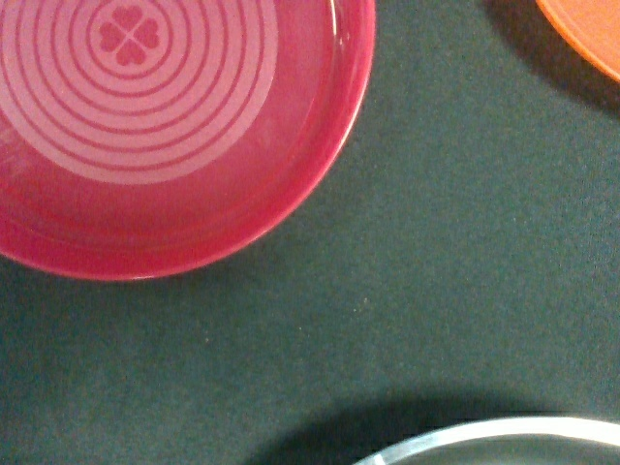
* **3D distance between the magenta plate at x=146, y=127 and the orange-red plate at x=591, y=38:** 171 mm
* **camera range to point x=25, y=208:** 227 mm
* **lens-to-orange-red plate at x=591, y=38 distance:** 221 mm
* **lens-to-magenta plate at x=146, y=127 distance:** 228 mm
* **farther one between point x=516, y=235 and point x=469, y=432:** point x=516, y=235
